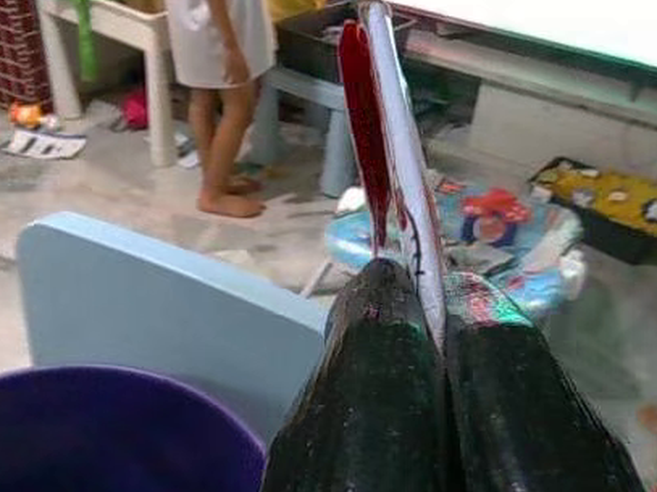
The spot at (217, 289) and the spot at (34, 257): which of them is farther from the lens? the spot at (34, 257)
The spot at (359, 420) and the spot at (47, 346): which of them is farther from the lens? the spot at (47, 346)
The spot at (454, 279) and the spot at (78, 268): which of them is farther from the lens? the spot at (78, 268)
What distance is the spot at (134, 244) from the camera at? A rough figure will do. approximately 47 centimeters
How far is the spot at (454, 279) to the spot at (34, 257)? A rough figure will do. approximately 49 centimeters
